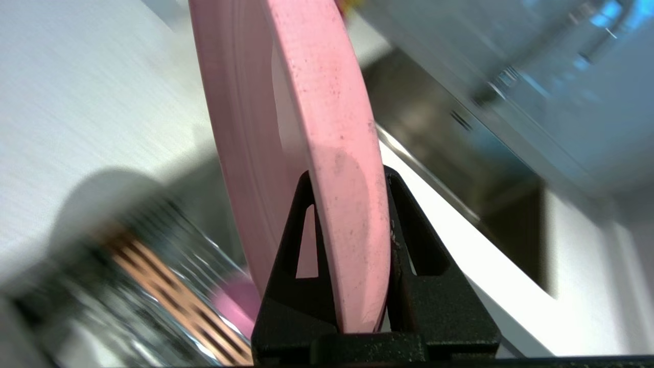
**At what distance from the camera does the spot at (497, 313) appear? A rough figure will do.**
20 in

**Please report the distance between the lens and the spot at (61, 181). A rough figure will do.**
12 in

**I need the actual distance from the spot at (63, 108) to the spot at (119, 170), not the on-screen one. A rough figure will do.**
4 in

